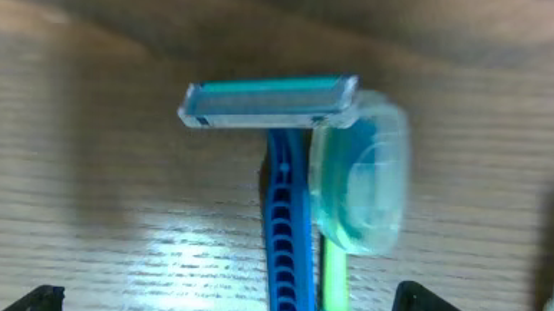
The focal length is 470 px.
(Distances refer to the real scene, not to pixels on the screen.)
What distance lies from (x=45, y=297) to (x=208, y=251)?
0.176 feet

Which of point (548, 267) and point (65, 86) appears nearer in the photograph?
point (65, 86)

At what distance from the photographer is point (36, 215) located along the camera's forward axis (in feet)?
0.410

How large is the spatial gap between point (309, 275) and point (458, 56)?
0.069 meters

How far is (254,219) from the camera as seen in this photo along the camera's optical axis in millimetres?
130

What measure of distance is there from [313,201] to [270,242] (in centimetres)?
1.7

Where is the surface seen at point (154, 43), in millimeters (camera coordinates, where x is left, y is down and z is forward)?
(32, -29, 119)

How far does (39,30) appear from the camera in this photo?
115 mm

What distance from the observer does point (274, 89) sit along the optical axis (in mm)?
111

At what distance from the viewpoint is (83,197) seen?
0.125 metres

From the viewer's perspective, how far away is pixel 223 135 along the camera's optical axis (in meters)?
0.125

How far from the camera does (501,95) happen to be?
0.129 m

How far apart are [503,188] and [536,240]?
0.018 metres

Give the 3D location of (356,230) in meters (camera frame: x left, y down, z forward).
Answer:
(-0.018, 0.018, 0.115)

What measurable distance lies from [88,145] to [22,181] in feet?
0.072

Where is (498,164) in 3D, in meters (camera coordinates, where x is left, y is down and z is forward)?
(-0.058, 0.002, 0.133)

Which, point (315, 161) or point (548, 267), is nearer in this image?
point (315, 161)

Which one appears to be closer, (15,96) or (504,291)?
(15,96)

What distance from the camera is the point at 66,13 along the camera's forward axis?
115mm

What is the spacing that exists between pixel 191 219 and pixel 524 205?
0.091 meters

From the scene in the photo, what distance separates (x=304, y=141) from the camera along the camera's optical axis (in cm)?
12.1
